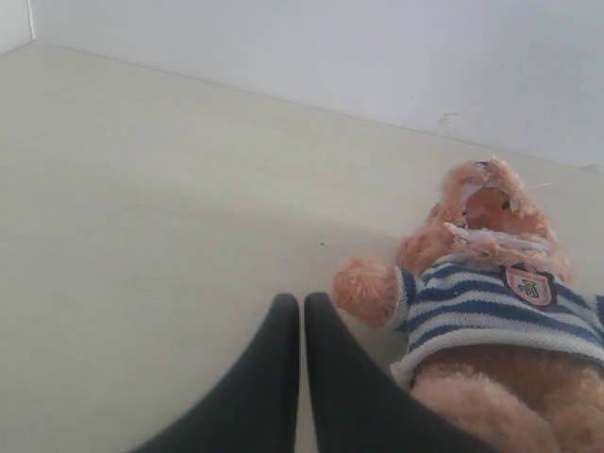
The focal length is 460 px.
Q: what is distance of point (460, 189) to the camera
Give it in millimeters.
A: 356mm
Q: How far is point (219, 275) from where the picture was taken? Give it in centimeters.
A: 36.9cm
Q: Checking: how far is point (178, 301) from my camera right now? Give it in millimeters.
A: 339mm
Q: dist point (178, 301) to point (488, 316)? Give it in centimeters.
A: 20.9cm
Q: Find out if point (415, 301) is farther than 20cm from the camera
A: yes
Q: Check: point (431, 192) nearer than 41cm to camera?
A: no
